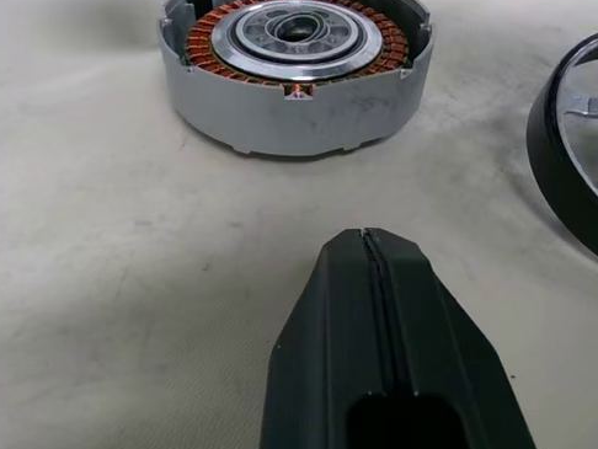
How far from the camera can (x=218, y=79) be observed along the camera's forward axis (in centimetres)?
14.1

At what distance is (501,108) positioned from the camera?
18.0cm

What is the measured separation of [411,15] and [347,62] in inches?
1.56

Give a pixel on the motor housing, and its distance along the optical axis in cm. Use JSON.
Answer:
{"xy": [294, 91], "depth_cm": 14.3}

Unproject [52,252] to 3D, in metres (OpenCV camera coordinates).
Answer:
(-0.065, 0.007, 0.132)

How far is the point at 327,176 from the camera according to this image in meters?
0.15

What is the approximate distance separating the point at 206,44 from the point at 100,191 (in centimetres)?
6.2

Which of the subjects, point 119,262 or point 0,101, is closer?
point 119,262

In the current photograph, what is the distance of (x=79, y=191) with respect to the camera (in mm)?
148

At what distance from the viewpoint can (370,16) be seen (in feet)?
0.60

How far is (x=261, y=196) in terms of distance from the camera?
148 mm

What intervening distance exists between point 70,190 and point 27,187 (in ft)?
0.04

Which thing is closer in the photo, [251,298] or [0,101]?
[251,298]

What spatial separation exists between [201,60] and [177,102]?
16 mm

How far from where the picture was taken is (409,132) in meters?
0.17

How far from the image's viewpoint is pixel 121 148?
0.533 ft

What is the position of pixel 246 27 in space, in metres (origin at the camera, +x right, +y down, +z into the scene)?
(-0.019, -0.070, 0.171)

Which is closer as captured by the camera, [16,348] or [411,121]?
[16,348]
